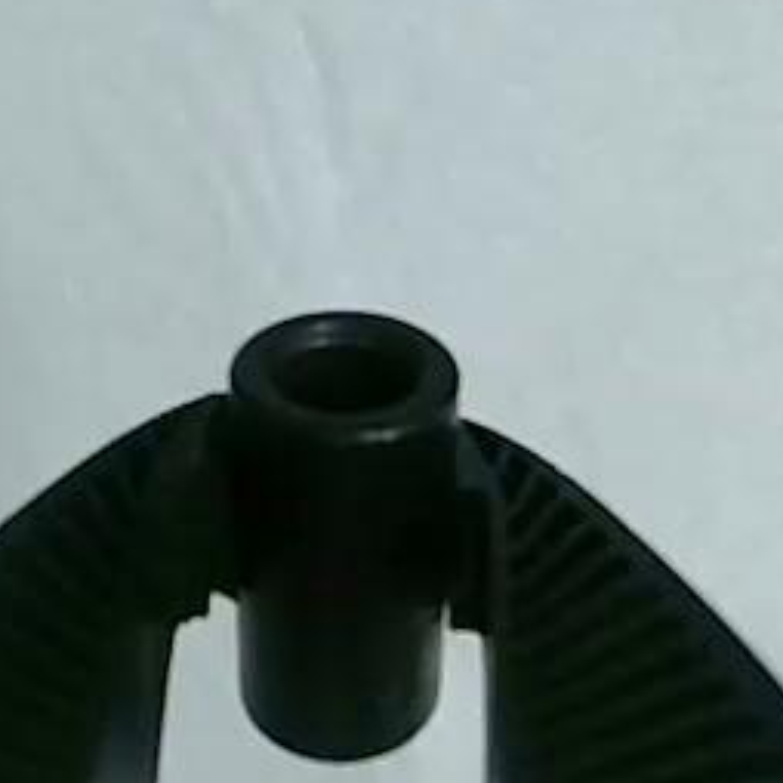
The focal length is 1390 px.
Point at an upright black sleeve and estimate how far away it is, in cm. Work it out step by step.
Pixel: (346, 593)
Opposite edges: (358, 312), (365, 756)
Size in pixels = sqrt((365 - 358)^2 + (756 - 312)^2) = 444 px
Physical size ≈ 4.4 cm
Distance = focal length * physical size / size in pixels = 1390 * 4.4 / 444 = 13.8 cm
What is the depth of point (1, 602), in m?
0.103
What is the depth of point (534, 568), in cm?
11.1
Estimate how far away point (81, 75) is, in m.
0.238
